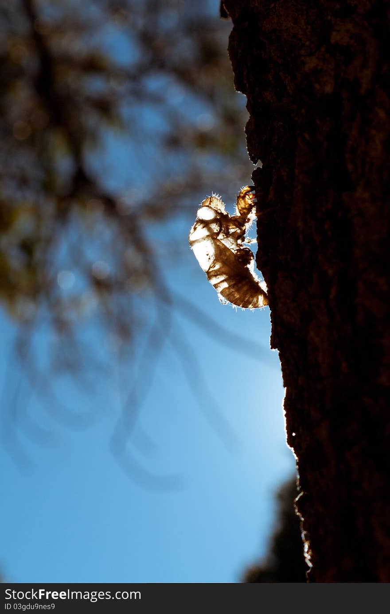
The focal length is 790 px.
A gripper closing on the cicada shell seen at (229, 249) needs an opening of about 0.011 metres.
The image puts the cicada shell seen at (229, 249) at a depth of 0.170 metres.
The overall length of the cicada shell seen at (229, 249) works out to 0.025 metres.
